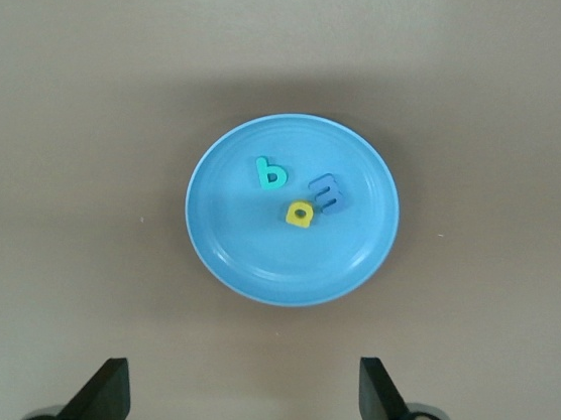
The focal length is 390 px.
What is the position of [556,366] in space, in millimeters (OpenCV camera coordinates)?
(326, 185, 463)

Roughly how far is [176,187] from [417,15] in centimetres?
25.8

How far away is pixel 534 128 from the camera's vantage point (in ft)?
1.147

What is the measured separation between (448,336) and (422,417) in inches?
15.26

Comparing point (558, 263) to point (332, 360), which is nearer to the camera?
point (558, 263)

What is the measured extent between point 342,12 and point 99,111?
0.228 metres

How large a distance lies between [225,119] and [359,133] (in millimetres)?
122

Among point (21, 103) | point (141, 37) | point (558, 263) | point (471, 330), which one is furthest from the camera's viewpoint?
point (471, 330)

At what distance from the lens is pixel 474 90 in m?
0.338

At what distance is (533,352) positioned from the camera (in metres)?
0.455

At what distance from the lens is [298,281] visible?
40.7cm

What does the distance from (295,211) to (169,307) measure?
0.633 feet

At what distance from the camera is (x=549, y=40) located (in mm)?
321

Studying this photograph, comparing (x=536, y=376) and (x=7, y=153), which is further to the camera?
(x=536, y=376)

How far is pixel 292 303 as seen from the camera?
40.4cm

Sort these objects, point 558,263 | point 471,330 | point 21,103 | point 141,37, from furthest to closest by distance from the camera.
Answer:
point 471,330 → point 558,263 → point 21,103 → point 141,37

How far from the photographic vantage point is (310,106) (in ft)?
1.138

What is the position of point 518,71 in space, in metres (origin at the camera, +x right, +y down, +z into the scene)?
(0.198, -0.116, 0.331)

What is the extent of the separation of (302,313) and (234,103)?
24.1 centimetres

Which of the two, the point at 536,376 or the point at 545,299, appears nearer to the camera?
the point at 545,299

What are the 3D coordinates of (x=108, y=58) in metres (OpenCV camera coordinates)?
(-0.148, -0.130, 0.334)

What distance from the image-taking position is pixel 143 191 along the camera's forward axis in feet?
1.260

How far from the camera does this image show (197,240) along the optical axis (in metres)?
0.376
